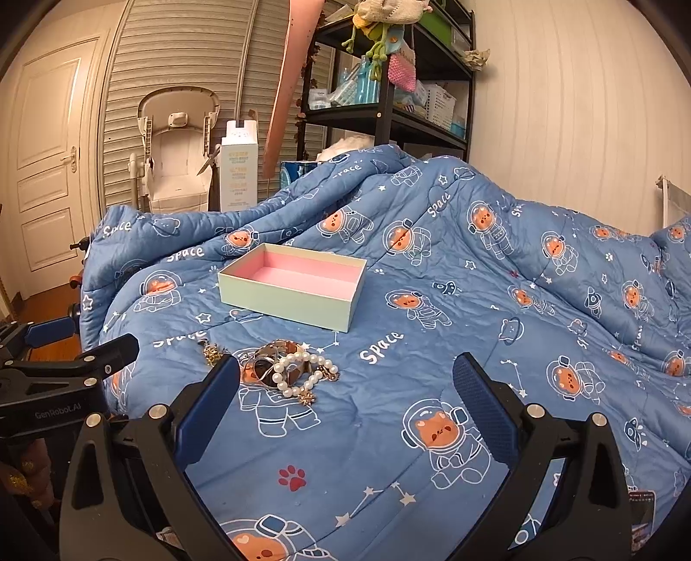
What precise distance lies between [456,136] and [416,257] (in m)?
0.984

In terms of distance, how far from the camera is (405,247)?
53.3 cm

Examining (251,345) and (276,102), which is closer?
(251,345)

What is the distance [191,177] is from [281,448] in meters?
1.494

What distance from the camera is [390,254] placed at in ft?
1.761

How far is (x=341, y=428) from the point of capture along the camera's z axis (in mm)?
210

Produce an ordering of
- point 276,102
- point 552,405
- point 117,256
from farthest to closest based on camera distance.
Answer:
point 276,102
point 117,256
point 552,405

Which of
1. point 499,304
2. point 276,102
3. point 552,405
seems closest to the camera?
point 552,405

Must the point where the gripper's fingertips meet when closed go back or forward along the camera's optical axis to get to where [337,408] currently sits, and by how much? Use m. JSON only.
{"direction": "forward", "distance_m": 0.103}

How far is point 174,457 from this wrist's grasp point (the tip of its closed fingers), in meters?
0.095

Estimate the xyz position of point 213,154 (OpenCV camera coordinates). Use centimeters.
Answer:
(-39.4, -37.3, 66.7)

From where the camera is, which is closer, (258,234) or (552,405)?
(552,405)

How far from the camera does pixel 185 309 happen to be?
0.330m

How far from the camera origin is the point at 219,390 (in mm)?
85

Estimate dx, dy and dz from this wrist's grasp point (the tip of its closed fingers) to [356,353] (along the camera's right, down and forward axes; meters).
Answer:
(0.013, 0.054, 0.179)

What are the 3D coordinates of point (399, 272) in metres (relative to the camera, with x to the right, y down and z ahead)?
(0.108, -0.011, 0.524)

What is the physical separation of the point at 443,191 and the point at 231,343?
0.501 metres

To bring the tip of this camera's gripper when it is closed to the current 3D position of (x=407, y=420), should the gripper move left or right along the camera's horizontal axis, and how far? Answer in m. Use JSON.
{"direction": "right", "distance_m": 0.059}

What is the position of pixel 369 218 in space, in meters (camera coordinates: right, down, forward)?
(0.050, -0.123, 0.533)

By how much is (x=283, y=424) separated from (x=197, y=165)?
4.947 ft

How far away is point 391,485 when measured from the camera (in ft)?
0.521

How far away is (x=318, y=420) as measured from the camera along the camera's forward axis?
213mm

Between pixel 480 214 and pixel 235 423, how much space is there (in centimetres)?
57.1

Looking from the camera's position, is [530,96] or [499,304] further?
[530,96]

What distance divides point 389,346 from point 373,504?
0.662 feet

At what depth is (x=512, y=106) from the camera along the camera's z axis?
3.247 feet

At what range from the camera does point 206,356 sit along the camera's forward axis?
26.6 centimetres
